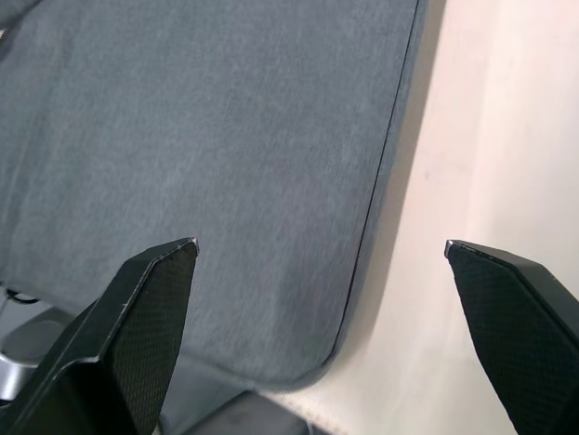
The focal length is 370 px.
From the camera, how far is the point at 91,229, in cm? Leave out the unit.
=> 19.5
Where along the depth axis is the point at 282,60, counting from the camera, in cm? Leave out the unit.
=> 18.9
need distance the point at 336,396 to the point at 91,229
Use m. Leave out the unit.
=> 0.151
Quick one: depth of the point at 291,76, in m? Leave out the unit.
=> 0.183
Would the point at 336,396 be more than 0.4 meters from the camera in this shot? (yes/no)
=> No.
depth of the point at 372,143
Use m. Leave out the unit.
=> 0.166
